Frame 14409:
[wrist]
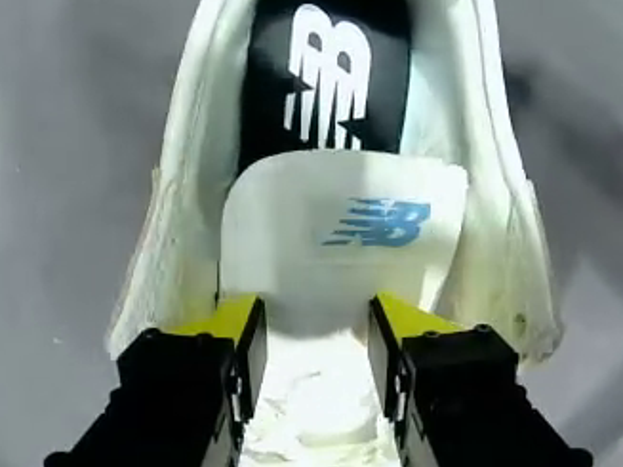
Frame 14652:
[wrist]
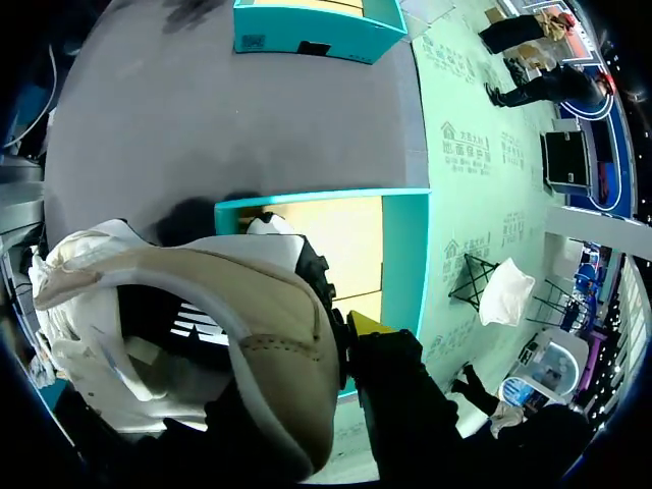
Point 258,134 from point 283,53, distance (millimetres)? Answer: about 194 millimetres
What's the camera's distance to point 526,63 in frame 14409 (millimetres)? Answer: about 174 millimetres
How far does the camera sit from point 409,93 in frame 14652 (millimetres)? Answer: about 1251 millimetres
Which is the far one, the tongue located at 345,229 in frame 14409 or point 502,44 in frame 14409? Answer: point 502,44 in frame 14409
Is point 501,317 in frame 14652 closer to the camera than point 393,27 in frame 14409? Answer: no
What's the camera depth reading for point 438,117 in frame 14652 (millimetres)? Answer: about 1372 millimetres
